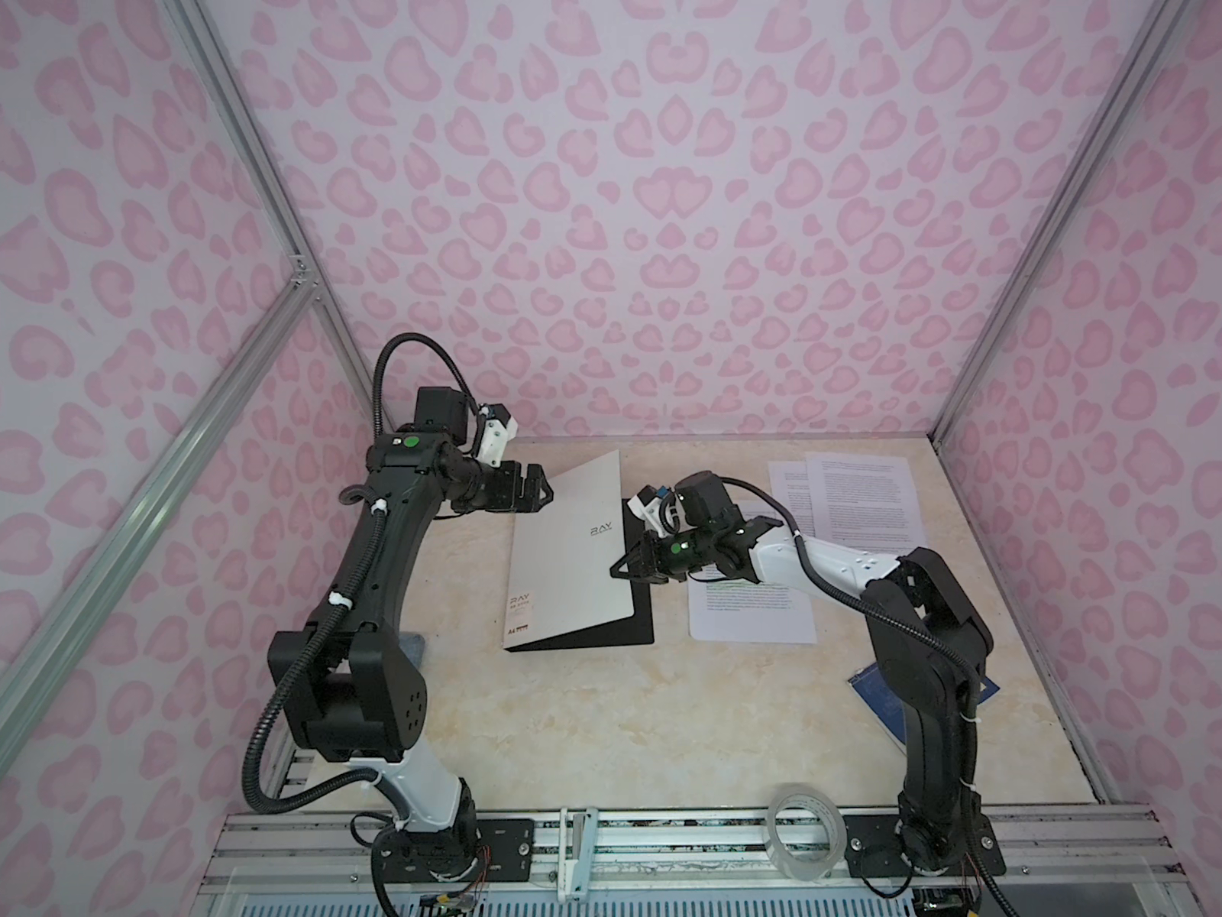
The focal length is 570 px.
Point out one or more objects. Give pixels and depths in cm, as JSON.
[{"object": "clear tape roll", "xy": [797, 869], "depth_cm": 71.6}, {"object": "right printed paper sheet", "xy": [852, 497], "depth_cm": 113.1}, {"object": "aluminium base rail frame", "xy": [1113, 863], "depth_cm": 74.2}]
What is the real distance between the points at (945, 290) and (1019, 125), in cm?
25.6
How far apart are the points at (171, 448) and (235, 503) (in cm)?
14.3
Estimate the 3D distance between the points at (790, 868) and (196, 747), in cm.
76.9
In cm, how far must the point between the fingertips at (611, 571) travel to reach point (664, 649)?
16.5
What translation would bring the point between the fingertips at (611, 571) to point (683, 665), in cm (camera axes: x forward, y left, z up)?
3.5, -11.5, -15.6
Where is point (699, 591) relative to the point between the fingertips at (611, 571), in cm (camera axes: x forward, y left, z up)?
11.9, -14.9, -5.1
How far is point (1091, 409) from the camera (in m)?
0.88
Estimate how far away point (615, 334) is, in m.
1.07
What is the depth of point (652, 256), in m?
0.96
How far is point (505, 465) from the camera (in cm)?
74.9
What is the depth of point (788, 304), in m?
1.03
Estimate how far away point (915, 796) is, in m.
0.65
